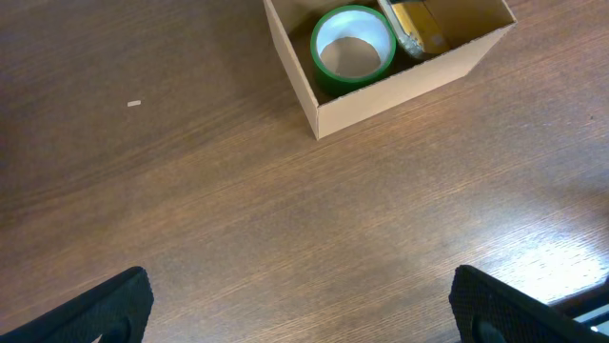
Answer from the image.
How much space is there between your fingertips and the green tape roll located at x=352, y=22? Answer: 326 mm.
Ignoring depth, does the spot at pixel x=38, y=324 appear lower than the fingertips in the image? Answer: Yes.
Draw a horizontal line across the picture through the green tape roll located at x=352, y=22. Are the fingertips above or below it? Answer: Below.
